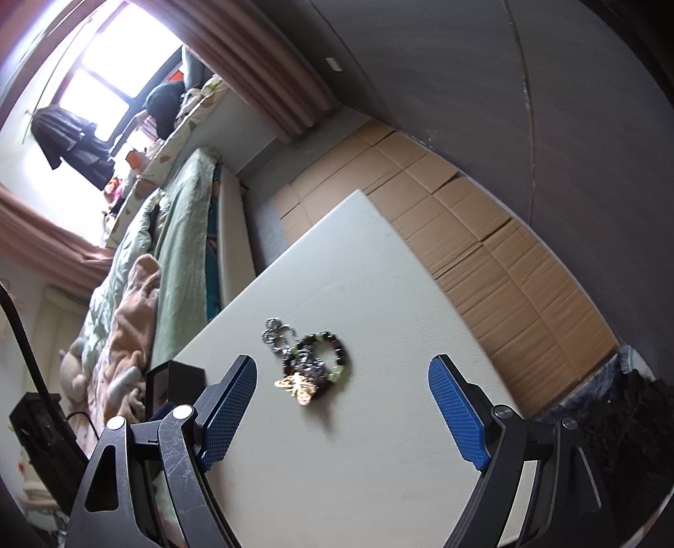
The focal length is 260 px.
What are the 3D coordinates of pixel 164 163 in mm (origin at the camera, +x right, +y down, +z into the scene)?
(-1118, -804, 1222)

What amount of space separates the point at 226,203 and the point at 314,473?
115.4 centimetres

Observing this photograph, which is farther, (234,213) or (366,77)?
(234,213)

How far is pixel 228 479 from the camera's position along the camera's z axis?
0.744 feet

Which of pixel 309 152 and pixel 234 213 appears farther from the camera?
pixel 309 152

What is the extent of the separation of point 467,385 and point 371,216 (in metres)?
0.201

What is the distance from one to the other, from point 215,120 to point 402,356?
1.666 m

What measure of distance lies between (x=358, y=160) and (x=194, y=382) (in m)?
1.035

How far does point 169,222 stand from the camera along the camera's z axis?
80.0 cm

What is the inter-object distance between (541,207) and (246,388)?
0.644 m

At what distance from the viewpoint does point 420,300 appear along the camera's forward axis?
193mm

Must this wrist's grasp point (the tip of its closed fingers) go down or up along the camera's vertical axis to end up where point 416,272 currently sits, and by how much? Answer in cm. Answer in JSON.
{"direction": "up", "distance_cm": 5.1}

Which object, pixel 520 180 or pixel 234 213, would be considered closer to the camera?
pixel 520 180

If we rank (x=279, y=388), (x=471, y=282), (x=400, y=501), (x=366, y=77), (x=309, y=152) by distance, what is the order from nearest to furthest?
1. (x=400, y=501)
2. (x=279, y=388)
3. (x=471, y=282)
4. (x=366, y=77)
5. (x=309, y=152)

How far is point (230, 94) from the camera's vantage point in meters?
1.096

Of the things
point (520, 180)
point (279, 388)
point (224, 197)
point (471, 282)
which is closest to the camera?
point (279, 388)

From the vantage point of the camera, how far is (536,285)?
491 mm

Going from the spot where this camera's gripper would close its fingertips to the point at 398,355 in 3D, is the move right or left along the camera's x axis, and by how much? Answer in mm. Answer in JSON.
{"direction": "right", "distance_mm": 42}

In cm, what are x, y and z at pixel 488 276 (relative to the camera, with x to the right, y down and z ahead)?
(36.7, -3.3, 57.0)

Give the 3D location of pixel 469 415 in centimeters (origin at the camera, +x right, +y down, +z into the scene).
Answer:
(4.3, 4.1, 7.1)

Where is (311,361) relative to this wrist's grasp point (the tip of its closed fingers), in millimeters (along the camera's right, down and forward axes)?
(-27, 27, 95)

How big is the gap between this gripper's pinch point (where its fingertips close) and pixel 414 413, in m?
0.080

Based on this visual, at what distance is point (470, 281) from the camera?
593mm

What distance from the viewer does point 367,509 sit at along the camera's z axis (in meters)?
0.148

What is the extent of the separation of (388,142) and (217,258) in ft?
2.705

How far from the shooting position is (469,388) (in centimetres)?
8.3

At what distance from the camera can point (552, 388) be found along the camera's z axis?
1.285ft
